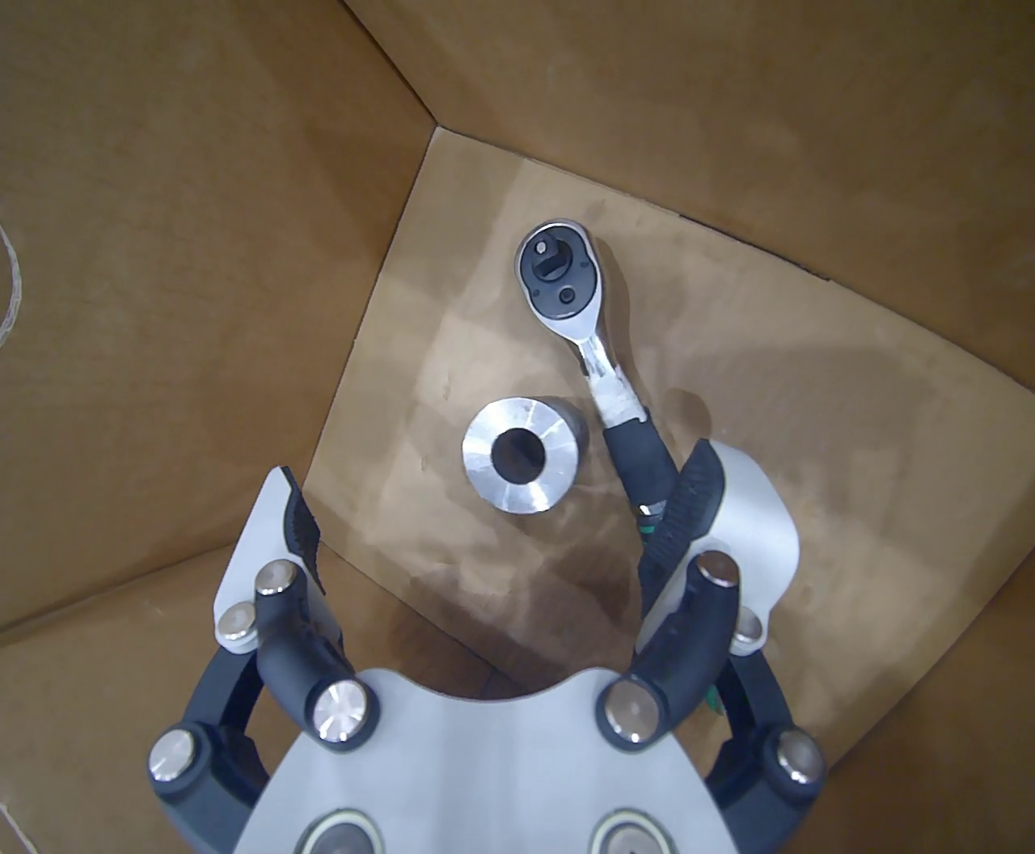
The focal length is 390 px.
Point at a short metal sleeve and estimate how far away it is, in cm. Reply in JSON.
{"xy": [521, 464], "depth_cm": 13.5}
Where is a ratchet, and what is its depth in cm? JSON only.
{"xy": [578, 323], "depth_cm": 14.0}
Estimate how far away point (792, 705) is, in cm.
15.6
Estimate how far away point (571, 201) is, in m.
0.155
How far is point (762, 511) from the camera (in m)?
0.080
